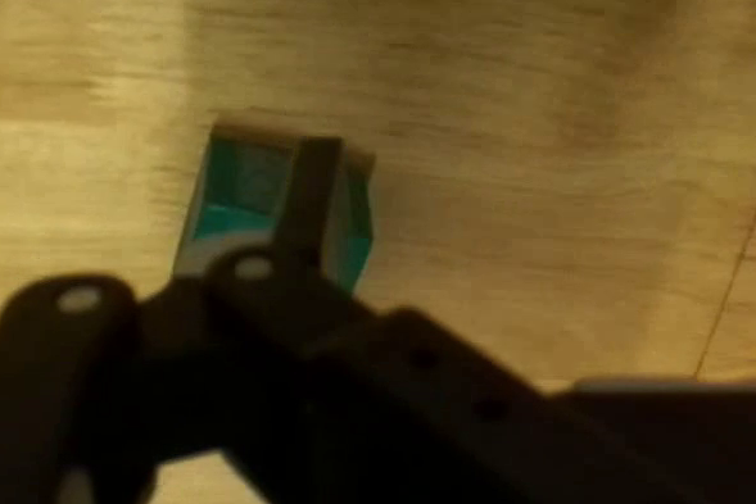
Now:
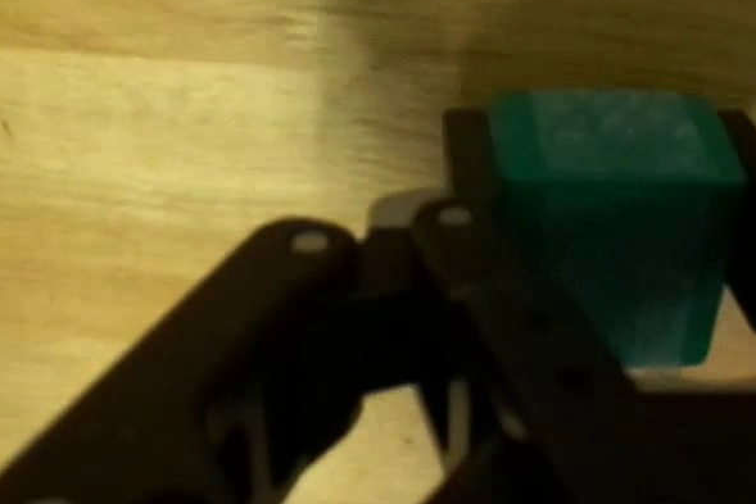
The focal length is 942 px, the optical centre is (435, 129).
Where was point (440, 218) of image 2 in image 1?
[237, 270]
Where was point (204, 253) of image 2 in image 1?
[13, 288]
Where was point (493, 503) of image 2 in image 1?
on the gripper
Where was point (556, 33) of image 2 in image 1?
[328, 95]
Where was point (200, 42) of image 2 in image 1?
[10, 104]
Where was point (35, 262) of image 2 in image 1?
out of view
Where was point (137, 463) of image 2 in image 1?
on the gripper
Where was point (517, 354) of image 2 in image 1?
on the gripper
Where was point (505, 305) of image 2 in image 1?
on the gripper
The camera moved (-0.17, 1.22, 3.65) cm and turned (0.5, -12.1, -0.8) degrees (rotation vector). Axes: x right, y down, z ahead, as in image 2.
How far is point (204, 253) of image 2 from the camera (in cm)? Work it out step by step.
Match in image 1: (13, 288)
Lens distortion: small
Corrected for the turn = (13, 288) rotated by (-0.5, 12.1, 0.8) degrees = (232, 281)
Parallax in x = 232 - 204 = 28 px
Pixels from centre = 232 - 435 = -203 px
Depth = (focal length * move right - pixels from centre * move ahead) / parallax = (942 * (-0.17) - (-203) * 3.65) / 28 = (-160.14 - (-740.95)) / 28 = 580.81 / 28 = 20.7 cm
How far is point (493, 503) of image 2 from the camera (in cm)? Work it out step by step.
Match in image 1: it moves with the camera, so can't triangulate
Depth ≈ 8.2 cm
